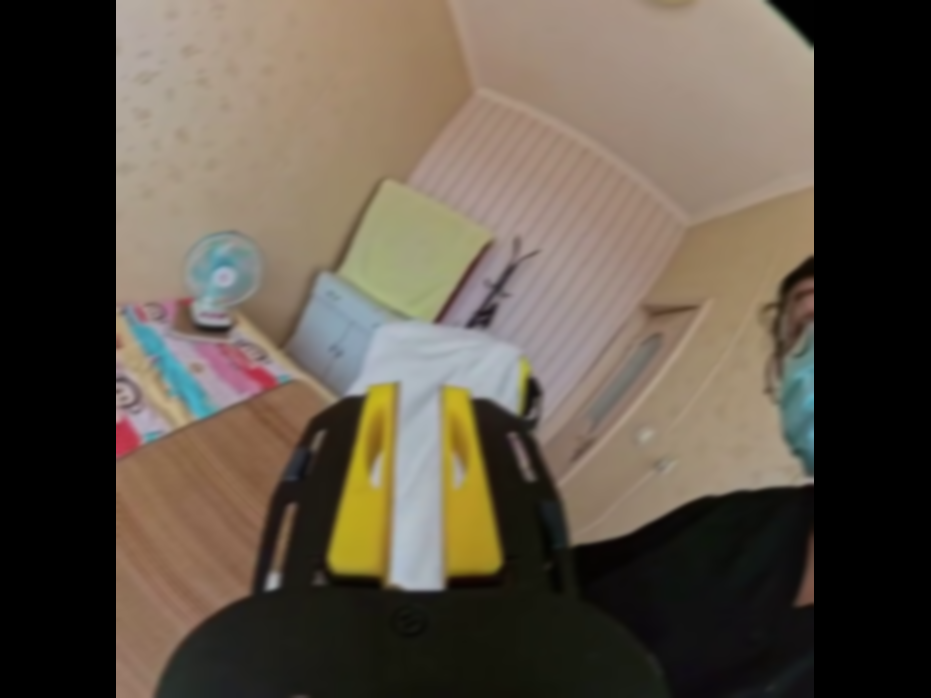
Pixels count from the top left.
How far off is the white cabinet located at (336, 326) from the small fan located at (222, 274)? 1.06 m
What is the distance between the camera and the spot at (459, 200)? 2.27 m
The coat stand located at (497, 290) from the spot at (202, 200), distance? 1.84 m
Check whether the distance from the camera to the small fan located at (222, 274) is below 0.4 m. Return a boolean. False
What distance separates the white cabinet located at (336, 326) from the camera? 1.95 m
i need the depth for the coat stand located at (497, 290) 2.12 m
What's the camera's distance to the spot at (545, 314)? 2.22 m
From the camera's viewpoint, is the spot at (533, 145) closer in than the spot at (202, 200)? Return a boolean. False
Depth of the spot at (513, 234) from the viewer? 2.22 m
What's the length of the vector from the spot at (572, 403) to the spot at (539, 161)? 2.00 m
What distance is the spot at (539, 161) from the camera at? 2.19 m
